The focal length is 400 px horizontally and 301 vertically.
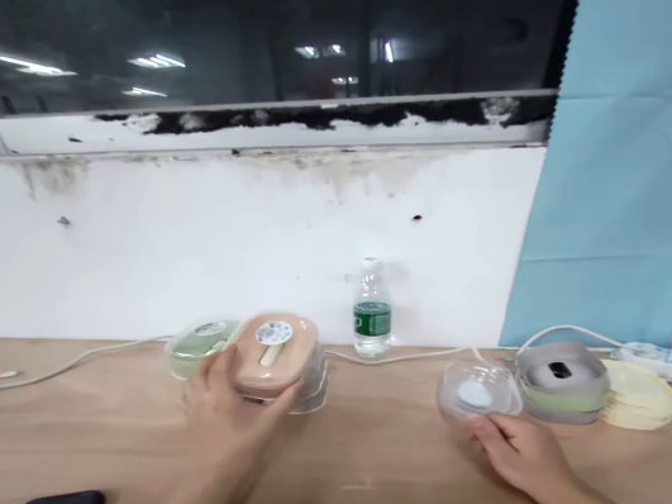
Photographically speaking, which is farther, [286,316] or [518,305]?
[518,305]

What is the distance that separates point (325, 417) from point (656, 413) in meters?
0.416

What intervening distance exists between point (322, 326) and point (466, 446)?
354 millimetres

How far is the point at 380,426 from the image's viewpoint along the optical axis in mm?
470

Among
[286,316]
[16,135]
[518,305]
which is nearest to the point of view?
[286,316]

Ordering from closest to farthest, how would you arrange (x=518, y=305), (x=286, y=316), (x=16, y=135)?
(x=286, y=316) < (x=518, y=305) < (x=16, y=135)

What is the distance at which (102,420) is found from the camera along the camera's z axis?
515 mm

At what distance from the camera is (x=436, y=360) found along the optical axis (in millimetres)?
614

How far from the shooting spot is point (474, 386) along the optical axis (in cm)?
49.4

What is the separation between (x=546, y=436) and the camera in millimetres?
348

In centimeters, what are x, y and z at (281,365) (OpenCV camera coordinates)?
(-6.2, 16.9, 43.0)

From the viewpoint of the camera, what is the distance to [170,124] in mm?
670

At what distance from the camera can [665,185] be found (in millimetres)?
574

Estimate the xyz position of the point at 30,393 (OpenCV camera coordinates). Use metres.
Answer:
(-0.483, 0.294, 0.594)

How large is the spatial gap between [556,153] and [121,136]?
62.0 centimetres

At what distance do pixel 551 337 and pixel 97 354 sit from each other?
2.679 feet

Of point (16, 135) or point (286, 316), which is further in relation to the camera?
point (16, 135)

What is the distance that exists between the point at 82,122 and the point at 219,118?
0.708 feet

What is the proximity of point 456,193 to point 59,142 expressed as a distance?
2.023 feet

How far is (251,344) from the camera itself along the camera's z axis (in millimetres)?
443

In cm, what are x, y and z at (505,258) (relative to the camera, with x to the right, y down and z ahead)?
(26.4, 1.6, 63.1)

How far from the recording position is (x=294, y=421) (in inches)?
19.77
